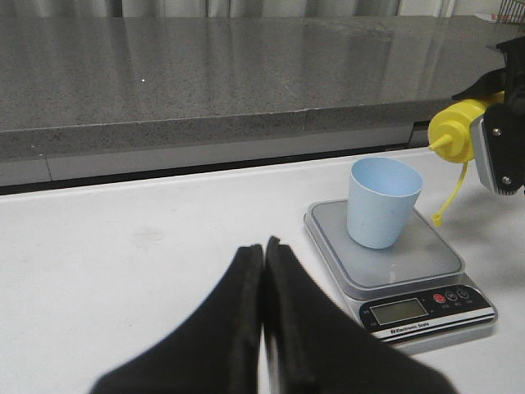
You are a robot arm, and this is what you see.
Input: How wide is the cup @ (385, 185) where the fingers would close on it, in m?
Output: Approx. 0.065 metres.
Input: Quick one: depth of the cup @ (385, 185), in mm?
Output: Approx. 456 millimetres.
